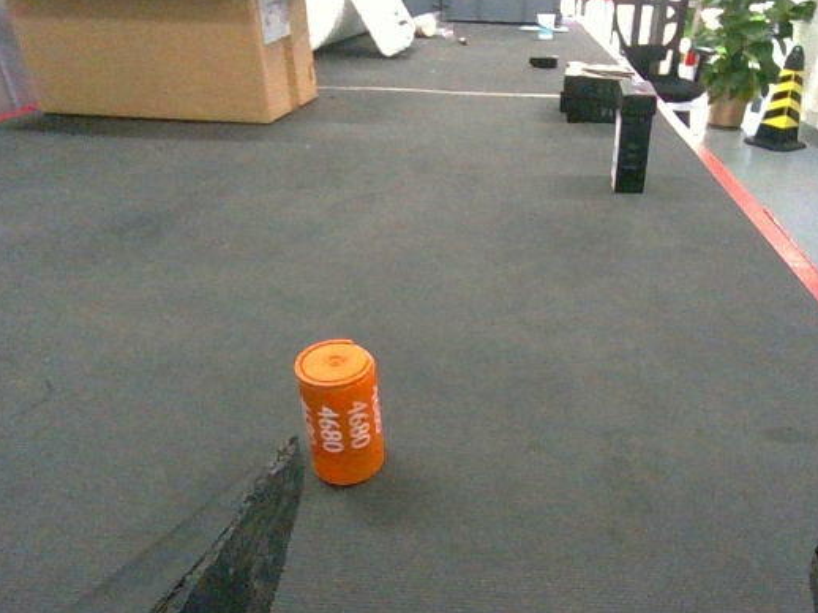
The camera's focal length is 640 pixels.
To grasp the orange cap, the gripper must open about 4.3 cm.
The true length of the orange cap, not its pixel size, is 9.1 cm.
